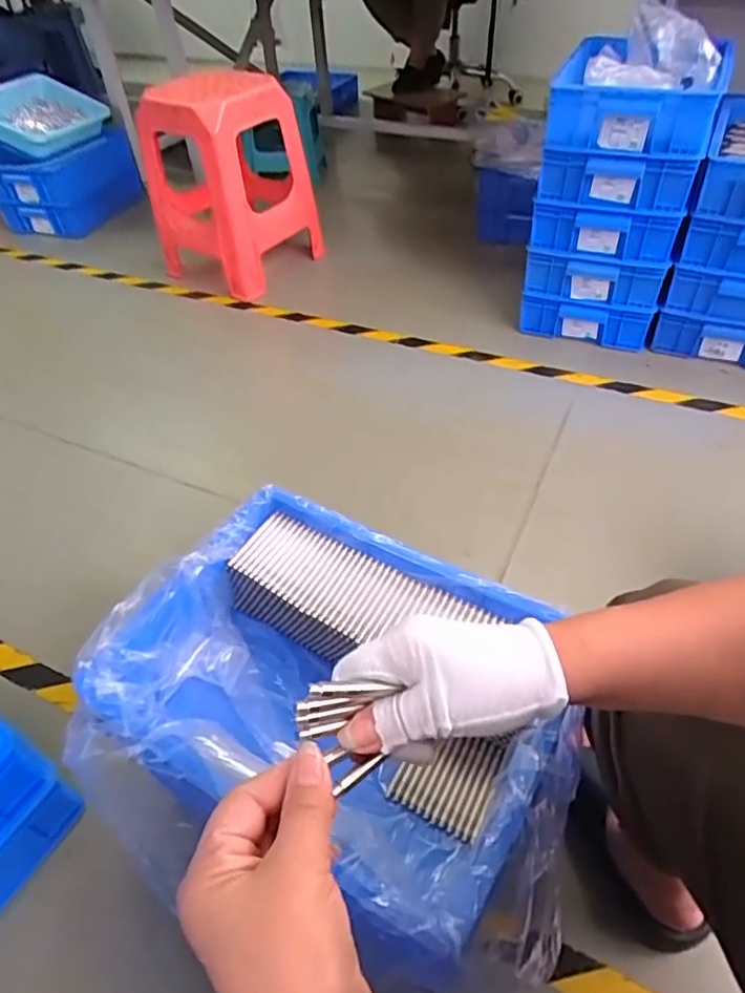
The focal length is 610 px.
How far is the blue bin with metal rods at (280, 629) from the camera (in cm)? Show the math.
Endpoints: (74, 717), (577, 717)
Physical size ≈ 51.1 cm
Size in pixels = 577 - 74 = 503 px
Distance from the camera = focal length × physical size / size in pixels = 610 × 51.1 / 503 = 62.0 cm
